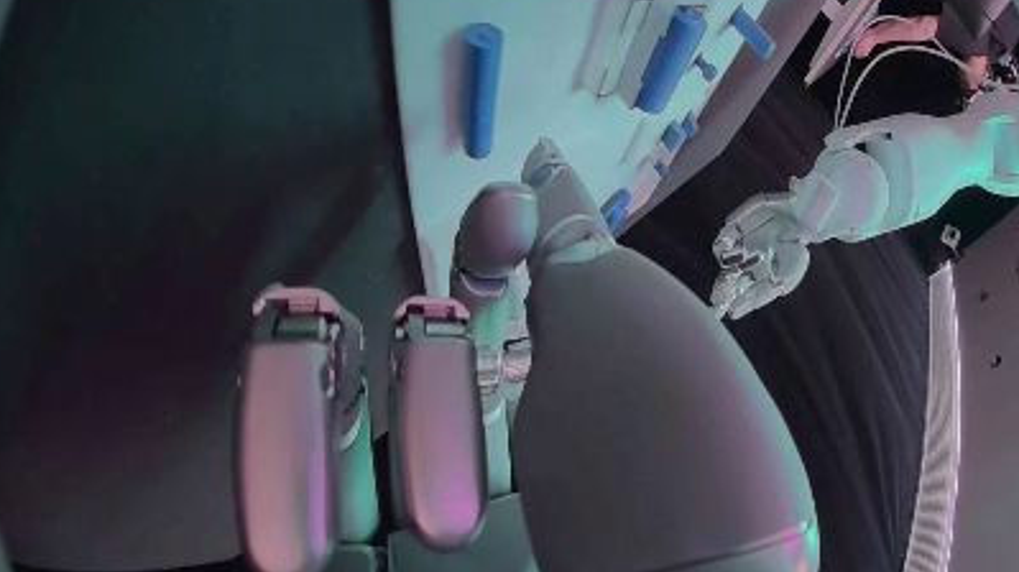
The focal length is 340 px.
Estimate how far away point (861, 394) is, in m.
1.165
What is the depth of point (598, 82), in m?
0.182
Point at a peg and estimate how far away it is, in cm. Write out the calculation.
Position in the image: (481, 90)
Opposite edges: (481, 24), (481, 157)
Apparent span = 157 - 24 = 133 px
True span ≈ 4.6 cm
Distance = focal length × true span / apparent span = 340 × 4.6 / 133 = 11.8 cm
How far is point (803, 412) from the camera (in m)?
1.018
